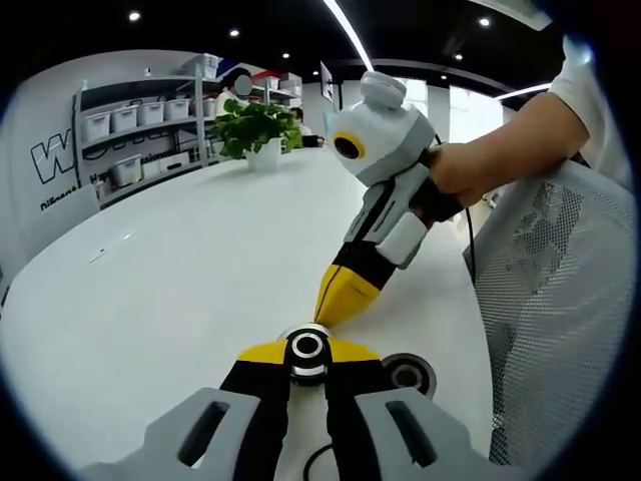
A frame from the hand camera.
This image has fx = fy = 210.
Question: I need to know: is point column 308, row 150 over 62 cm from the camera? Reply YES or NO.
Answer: YES

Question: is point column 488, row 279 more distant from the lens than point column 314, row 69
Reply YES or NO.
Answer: NO

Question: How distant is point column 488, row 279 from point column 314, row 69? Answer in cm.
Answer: 581.5

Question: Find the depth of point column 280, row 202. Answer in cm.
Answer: 42.3

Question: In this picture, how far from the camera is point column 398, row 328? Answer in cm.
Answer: 15.4

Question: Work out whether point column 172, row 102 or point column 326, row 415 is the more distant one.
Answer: point column 172, row 102

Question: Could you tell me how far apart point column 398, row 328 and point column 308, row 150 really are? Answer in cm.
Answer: 155.9

